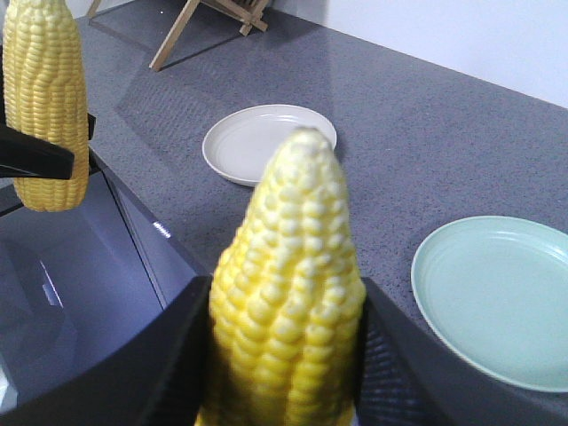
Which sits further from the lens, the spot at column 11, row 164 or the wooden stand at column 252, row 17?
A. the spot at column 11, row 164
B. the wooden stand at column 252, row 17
B
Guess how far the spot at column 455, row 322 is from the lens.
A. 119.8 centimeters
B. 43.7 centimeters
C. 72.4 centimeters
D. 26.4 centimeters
B
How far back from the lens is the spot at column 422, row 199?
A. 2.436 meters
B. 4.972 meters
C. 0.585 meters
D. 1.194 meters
C
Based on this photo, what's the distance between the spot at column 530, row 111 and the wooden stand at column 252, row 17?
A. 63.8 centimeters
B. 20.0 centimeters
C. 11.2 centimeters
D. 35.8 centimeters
A
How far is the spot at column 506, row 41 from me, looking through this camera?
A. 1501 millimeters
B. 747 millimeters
B
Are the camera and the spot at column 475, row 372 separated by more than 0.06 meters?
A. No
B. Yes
B
